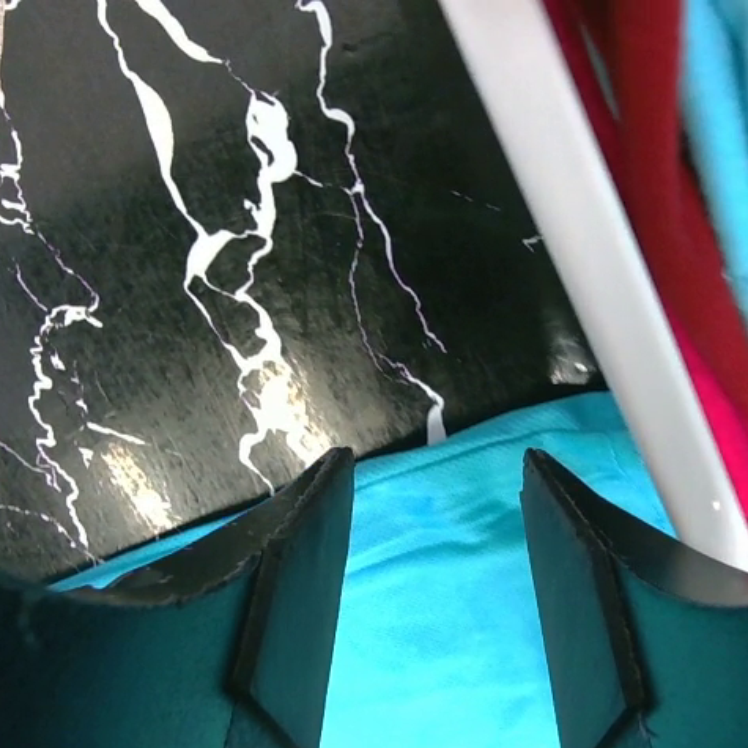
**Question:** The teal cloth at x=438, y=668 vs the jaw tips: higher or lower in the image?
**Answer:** Lower.

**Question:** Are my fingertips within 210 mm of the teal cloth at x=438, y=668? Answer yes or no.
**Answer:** Yes.

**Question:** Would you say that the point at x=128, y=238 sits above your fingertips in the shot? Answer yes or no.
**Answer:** Yes.

